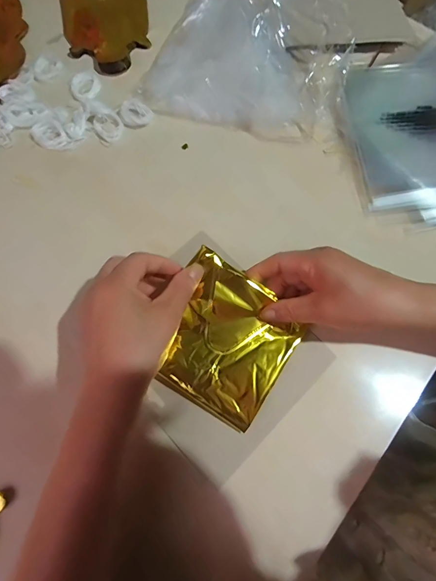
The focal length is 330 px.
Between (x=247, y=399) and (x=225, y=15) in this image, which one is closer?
(x=247, y=399)

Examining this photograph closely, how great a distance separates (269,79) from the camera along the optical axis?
391 mm

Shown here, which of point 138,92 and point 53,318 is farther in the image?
point 138,92

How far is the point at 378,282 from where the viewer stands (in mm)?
262

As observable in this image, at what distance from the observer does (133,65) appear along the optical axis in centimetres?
43.9

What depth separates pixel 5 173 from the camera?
0.384m

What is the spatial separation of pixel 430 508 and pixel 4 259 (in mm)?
454

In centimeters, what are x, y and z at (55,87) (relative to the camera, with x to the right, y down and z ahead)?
(-20.9, -26.0, 42.4)

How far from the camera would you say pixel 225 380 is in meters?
0.297

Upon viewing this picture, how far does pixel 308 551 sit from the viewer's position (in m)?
0.271

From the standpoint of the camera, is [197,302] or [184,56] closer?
[197,302]

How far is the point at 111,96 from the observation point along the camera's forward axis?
416mm

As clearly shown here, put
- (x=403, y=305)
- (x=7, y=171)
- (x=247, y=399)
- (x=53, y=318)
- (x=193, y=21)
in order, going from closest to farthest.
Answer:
(x=403, y=305)
(x=247, y=399)
(x=53, y=318)
(x=7, y=171)
(x=193, y=21)

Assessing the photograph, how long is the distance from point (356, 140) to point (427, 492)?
37.5 centimetres

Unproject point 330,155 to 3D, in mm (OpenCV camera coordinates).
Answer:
(137, -165, 401)

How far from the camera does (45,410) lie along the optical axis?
0.297 m

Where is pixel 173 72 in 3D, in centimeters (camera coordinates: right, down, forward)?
(-5.7, -28.0, 42.3)

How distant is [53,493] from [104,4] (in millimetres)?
612

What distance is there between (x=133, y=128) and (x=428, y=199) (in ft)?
1.166

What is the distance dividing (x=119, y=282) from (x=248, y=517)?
22.4 centimetres

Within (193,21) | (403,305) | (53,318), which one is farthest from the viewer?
(193,21)

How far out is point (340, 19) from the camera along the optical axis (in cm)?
40.4

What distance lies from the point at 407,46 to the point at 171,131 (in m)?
0.359
